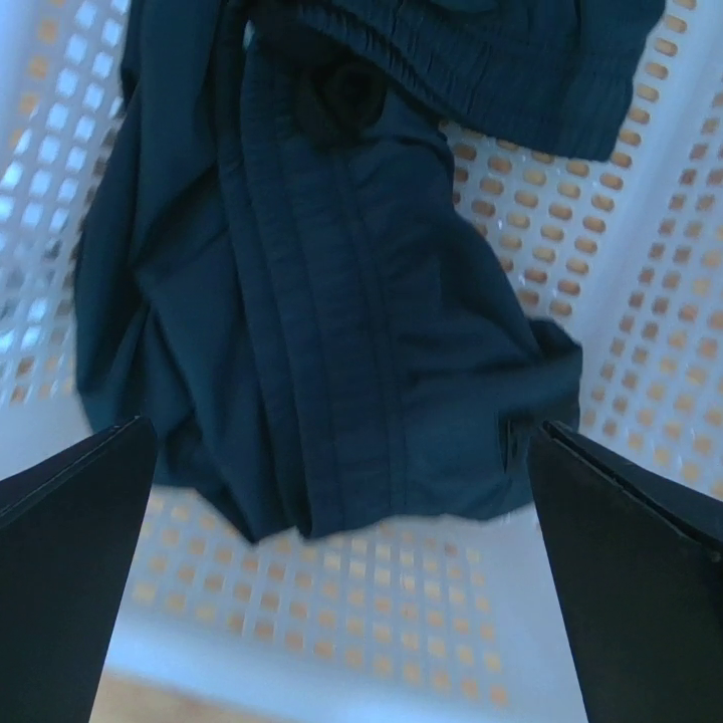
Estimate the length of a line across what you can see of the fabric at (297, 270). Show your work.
Real size ≈ 15.0 cm
Endpoints: (76, 270), (499, 270)
Size in pixels = 499 - 76 = 423 px
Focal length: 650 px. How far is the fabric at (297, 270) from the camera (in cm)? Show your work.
Depth = focal length * real size / size in pixels = 650 * 15.0 / 423 = 23.0 cm
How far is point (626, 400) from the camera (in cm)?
26.0
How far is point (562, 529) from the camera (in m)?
0.13
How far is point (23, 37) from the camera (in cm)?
17.3
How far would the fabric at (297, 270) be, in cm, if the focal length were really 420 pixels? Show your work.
Depth = focal length * real size / size in pixels = 420 * 15.0 / 423 = 14.9 cm
